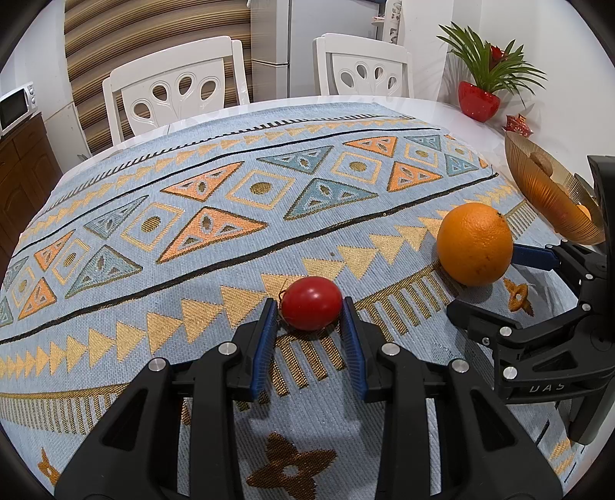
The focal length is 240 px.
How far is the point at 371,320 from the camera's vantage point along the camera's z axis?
12.7cm

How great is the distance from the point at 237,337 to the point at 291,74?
1.141 m

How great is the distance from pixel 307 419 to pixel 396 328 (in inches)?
2.76

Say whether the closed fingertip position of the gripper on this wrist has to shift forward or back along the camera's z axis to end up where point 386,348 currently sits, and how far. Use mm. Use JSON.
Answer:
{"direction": "back", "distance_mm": 55}

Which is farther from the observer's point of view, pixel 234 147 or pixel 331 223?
pixel 234 147

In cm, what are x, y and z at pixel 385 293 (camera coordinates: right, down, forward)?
(4.8, 2.9, 13.9)

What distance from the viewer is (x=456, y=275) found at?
130 mm

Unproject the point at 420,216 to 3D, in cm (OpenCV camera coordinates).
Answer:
(9.7, -2.6, 18.8)

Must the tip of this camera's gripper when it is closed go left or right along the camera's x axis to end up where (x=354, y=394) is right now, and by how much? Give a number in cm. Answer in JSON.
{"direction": "right", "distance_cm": 2.4}

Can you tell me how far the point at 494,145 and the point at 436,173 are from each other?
382 millimetres

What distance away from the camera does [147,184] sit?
7.88 inches

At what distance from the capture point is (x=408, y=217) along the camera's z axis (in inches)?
7.33

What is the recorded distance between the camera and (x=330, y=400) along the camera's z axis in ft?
0.323

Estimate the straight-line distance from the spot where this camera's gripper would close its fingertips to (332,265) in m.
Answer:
0.035

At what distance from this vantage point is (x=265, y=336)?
8.8 centimetres

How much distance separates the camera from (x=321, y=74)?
51.0 cm

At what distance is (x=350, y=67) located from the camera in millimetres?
529

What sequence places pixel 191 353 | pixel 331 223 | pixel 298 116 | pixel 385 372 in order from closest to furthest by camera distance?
pixel 385 372 → pixel 191 353 → pixel 331 223 → pixel 298 116

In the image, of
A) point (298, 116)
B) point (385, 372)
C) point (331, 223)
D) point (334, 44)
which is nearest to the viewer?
point (385, 372)

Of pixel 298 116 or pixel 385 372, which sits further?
pixel 298 116

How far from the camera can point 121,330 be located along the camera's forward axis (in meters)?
0.109

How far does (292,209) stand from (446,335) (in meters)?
0.143

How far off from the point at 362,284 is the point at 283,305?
5.5 centimetres

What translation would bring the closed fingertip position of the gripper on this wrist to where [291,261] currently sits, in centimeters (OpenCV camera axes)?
(-1.0, -2.5, 2.2)

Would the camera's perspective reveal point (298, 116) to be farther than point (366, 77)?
No

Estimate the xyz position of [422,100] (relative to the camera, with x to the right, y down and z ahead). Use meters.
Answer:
(0.355, -0.452, 0.573)

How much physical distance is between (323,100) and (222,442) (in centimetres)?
53.4
